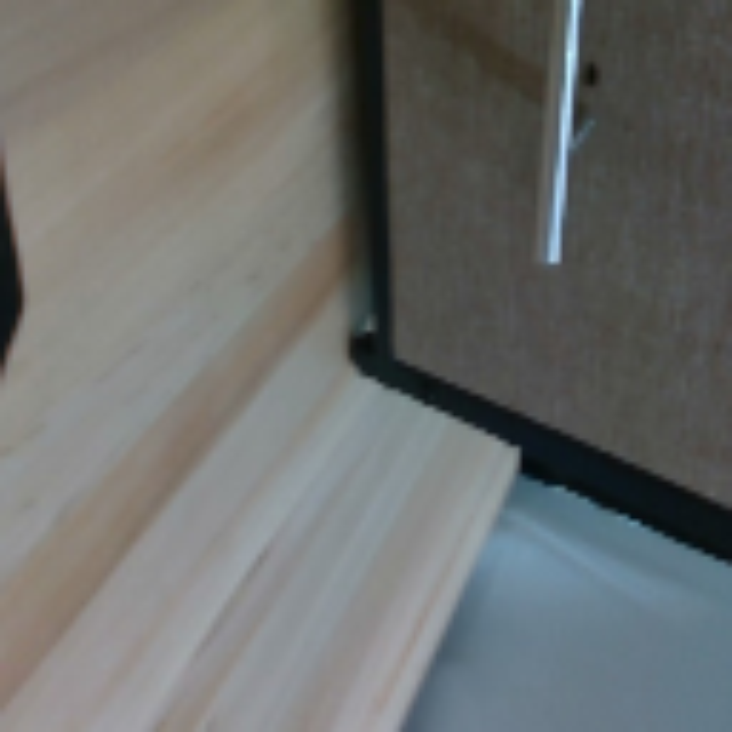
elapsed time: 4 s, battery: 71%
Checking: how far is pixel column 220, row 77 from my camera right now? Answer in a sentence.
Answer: The range from the camera to pixel column 220, row 77 is 291 mm.
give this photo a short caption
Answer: pale wood beside a dark-framed panel
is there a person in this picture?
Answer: no, nobody's in view
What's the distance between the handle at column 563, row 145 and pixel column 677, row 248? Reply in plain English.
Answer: Straight-line distance, the handle at column 563, row 145 to pixel column 677, row 248: 58 mm.
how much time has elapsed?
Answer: 4 seconds have elapsed.
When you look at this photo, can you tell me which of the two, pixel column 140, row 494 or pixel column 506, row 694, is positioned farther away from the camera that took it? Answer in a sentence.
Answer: Given pixel column 140, row 494 and pixel column 506, row 694, the farther one from the lens is pixel column 506, row 694.
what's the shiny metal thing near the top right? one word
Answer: handle
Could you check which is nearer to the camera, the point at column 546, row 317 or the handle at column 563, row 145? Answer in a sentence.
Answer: Comparing how far the point at column 546, row 317 and the handle at column 563, row 145 are from the camera, the nearer is the handle.
